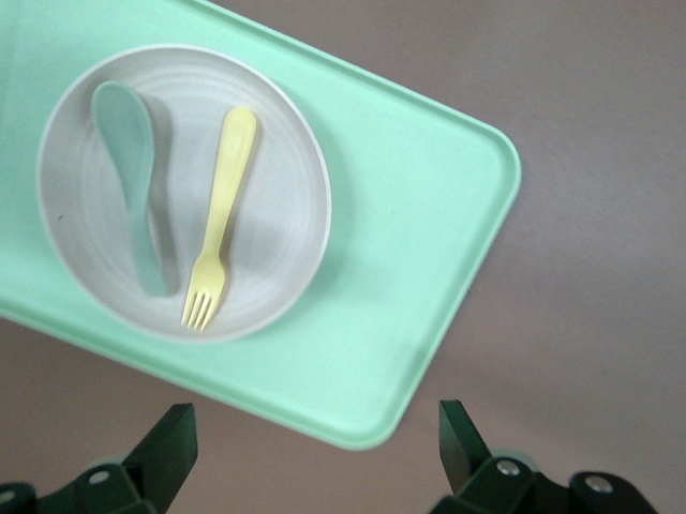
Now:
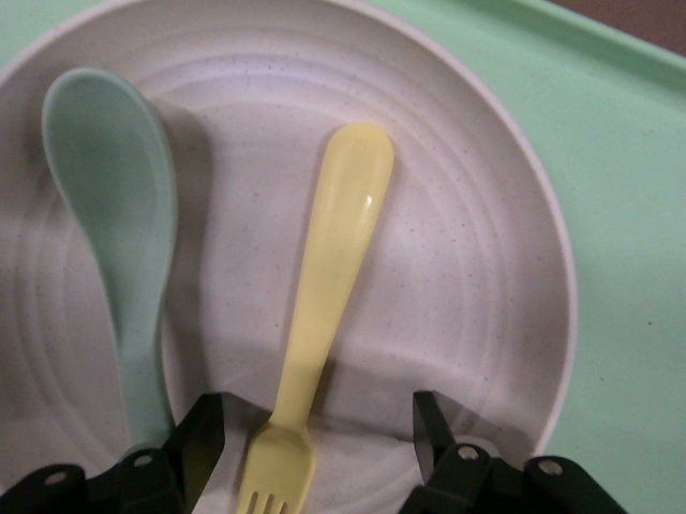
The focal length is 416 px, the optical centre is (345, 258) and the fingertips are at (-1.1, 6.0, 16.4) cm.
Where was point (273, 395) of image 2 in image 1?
[203, 242]
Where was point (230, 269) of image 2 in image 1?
[182, 178]
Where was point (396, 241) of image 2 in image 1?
[261, 165]
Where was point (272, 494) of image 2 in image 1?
[204, 293]
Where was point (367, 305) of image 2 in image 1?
[248, 198]
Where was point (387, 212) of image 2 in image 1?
[257, 151]
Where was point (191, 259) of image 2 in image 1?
[162, 172]
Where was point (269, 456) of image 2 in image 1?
[200, 270]
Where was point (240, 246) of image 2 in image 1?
[186, 167]
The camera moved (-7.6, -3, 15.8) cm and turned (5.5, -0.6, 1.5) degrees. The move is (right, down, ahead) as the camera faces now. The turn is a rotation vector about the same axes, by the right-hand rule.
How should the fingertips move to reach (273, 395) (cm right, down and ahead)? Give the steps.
Match in image 1: (203, 242)
Lens distortion: small
With the camera's turn undone = (203, 242) rotated by (-5.5, 0.6, -1.5) degrees = (208, 286)
Parallax in y = 286 - 395 = -109 px
Pixels from centre = 286 - 258 = 28 px
Depth = (focal length * move down - pixels from centre * move ahead) / parallax = (416 * (-3) - 28 * 15.8) / (-109) = (-1248 - 442.4) / (-109) = -1690.4 / (-109) = 15.5 cm
Right of the camera = (x - centre x) * depth / focal length = (273 - 345) * 15.5 / 416 = -2.7 cm
Down from the camera = (y - centre y) * depth / focal length = (395 - 258) * 15.5 / 416 = 5.1 cm
From the fingertips = (right, down, depth) - fingertips = (-2.7, 5.1, 15.5) - (-1.1, 6.0, 16.4) = (-1.6, -0.9, -0.9) cm
Between the fingers? yes
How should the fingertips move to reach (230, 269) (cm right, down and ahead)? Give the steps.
Match in image 1: (182, 178)
Lens distortion: small
With the camera's turn undone = (182, 178) rotated by (-5.5, 0.6, -1.5) degrees = (188, 223)
Parallax in y = 223 - 269 = -46 px
Pixels from centre = 223 - 258 = -35 px
Depth = (focal length * move down - pixels from centre * move ahead) / parallax = (416 * (-3) - (-35) * 15.8) / (-46) = (-1248 - (-553)) / (-46) = -695 / (-46) = 15.1 cm
Right of the camera = (x - centre x) * depth / focal length = (230 - 345) * 15.1 / 416 = -4.2 cm
Down from the camera = (y - centre y) * depth / focal length = (269 - 258) * 15.1 / 416 = 0.4 cm
From the fingertips = (right, down, depth) - fingertips = (-4.2, 0.4, 15.1) - (-1.1, 6.0, 16.4) = (-3.1, -5.6, -1.3) cm
Between the fingers? no
